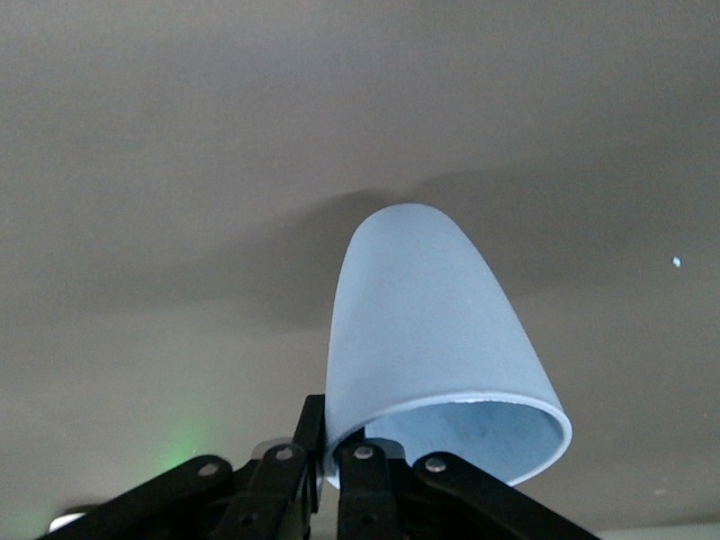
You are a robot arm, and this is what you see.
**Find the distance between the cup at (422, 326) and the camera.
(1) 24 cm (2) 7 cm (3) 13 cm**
(3)

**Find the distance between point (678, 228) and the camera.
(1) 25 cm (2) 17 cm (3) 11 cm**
(1)

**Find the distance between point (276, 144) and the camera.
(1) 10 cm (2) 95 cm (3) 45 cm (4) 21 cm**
(4)

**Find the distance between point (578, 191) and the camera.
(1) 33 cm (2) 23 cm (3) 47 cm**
(2)

